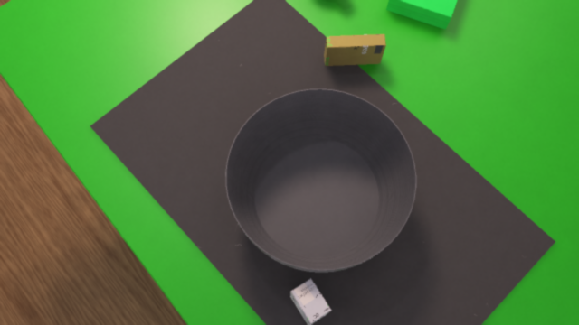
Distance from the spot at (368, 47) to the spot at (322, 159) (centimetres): 19.0
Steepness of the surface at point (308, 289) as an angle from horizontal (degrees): 0
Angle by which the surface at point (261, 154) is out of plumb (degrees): 31
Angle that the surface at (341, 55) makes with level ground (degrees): 90
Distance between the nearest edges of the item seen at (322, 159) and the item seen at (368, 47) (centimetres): 10.1
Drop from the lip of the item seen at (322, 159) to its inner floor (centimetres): 10.3
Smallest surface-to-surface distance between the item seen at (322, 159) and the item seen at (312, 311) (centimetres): 0.9
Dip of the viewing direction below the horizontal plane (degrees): 71
